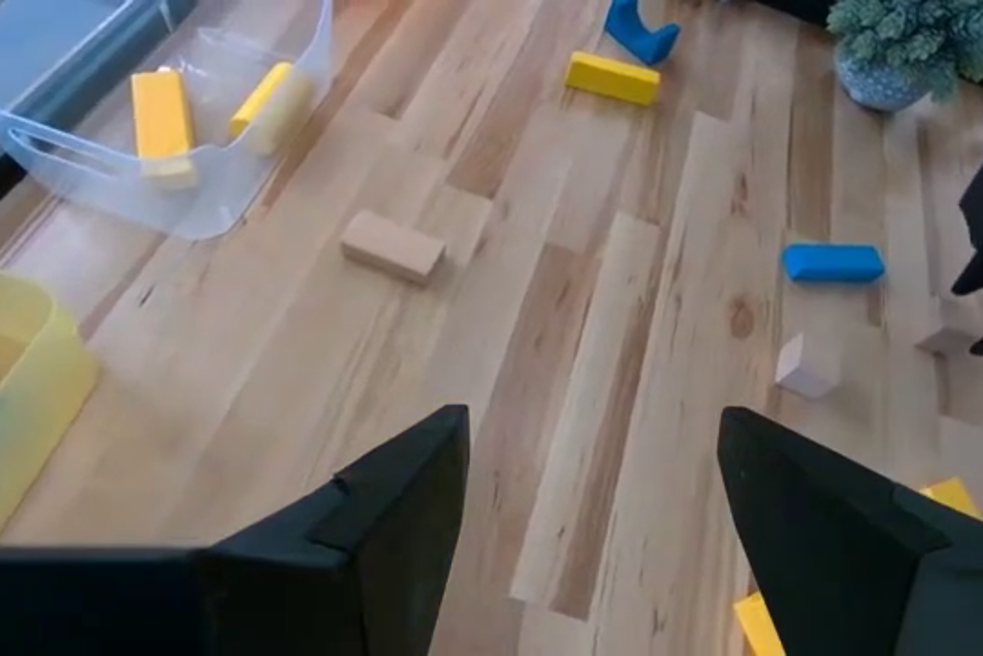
If the blue cube seen at (821,263) were pushed directly away from the centre of the photo, which way would it move in the image, right or left?
=> right
Is it true that the part of the yellow bin seen at (31,365) is anywhere but the right half of the image?
=> yes
If you stood in front of the camera looking at it, would the blue cube seen at (821,263) be on your right?
=> no
